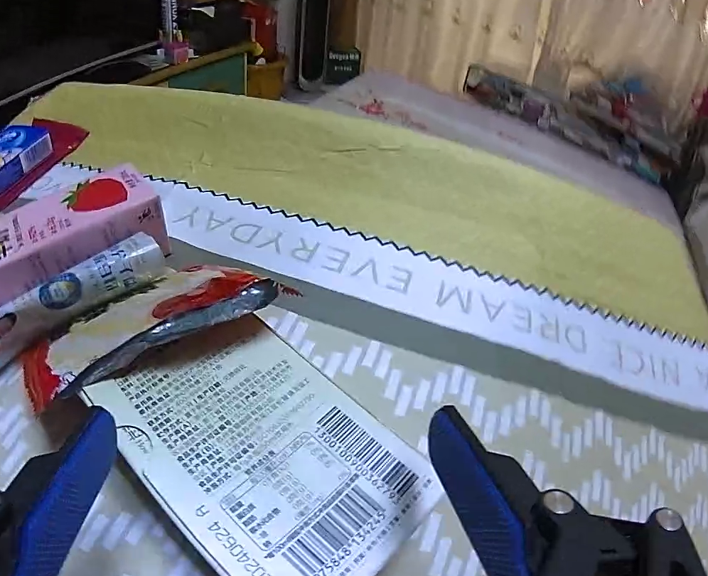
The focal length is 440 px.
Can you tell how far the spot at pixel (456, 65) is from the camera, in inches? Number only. 92.2
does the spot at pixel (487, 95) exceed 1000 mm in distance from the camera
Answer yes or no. yes
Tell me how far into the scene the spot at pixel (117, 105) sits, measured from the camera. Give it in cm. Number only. 31.8
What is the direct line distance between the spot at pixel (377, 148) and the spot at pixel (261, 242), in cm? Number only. 11.9
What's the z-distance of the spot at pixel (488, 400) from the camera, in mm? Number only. 190
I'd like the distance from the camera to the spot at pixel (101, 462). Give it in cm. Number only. 8.8
